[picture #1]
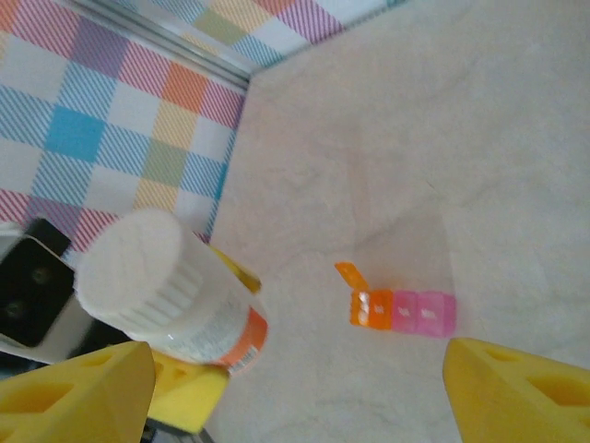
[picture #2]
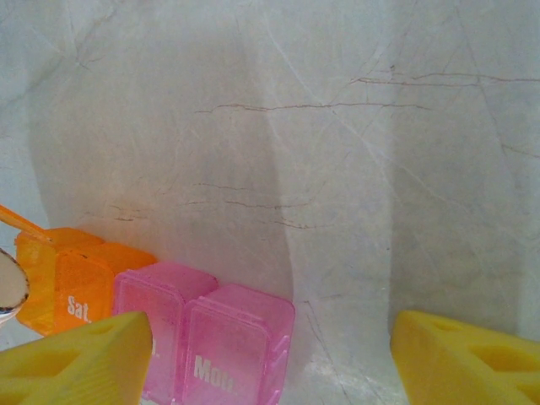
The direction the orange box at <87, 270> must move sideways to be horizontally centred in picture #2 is right.
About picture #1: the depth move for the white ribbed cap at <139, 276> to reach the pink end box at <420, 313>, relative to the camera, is farther
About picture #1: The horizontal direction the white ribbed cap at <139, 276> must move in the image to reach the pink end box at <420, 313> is right.
